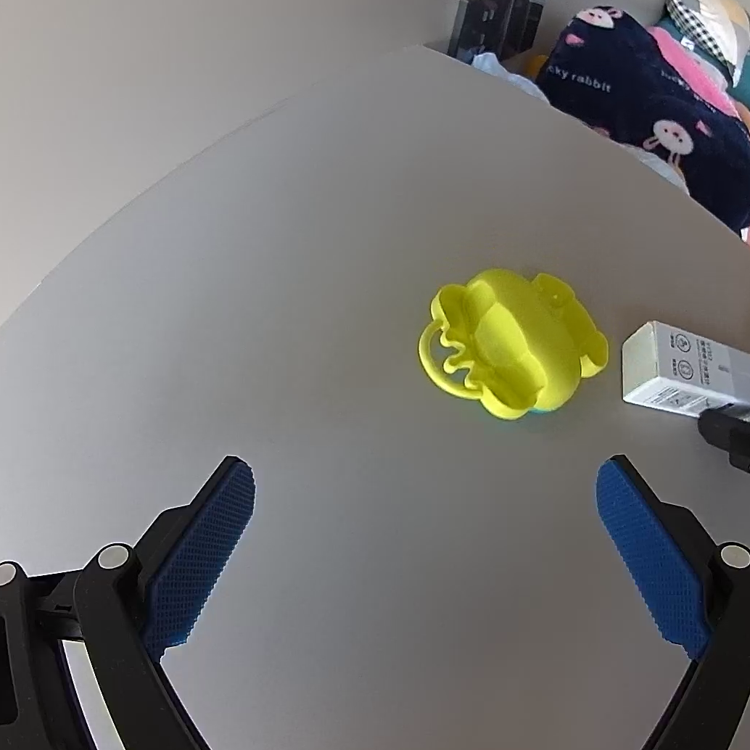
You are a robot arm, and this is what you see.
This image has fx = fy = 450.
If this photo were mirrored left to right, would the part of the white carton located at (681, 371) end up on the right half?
no
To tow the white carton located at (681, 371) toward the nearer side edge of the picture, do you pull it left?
no
